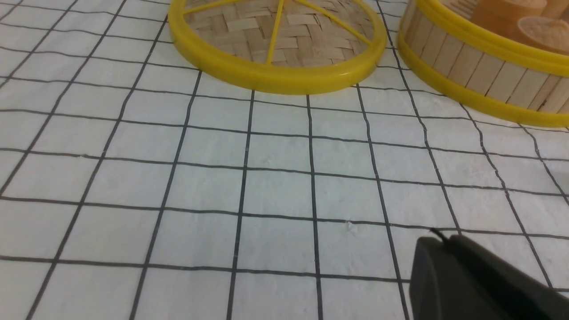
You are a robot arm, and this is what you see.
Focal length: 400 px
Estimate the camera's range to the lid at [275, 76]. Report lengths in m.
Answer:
0.336 m
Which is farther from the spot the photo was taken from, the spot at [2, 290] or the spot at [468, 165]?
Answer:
the spot at [468, 165]
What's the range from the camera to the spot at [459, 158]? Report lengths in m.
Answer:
0.317 m
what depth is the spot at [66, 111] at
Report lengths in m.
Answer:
0.295 m
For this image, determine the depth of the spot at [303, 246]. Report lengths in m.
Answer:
0.240 m
